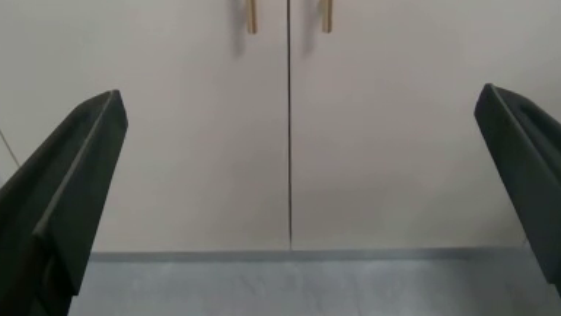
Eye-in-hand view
The z-distance from the camera to the cupboard doors seen at x=416, y=76 is 58 cm.
Measured from the camera, the surface at x=436, y=299 is 89 cm away.
The range from the camera to the surface at x=436, y=150 is 67 cm.
Given the surface at x=10, y=70 and the surface at x=398, y=143, the farther one from the lens is the surface at x=398, y=143.
By my estimate, the surface at x=325, y=125 is 64 cm from the camera.
From the viewpoint of this photo, the surface at x=465, y=251 is 94 cm away.
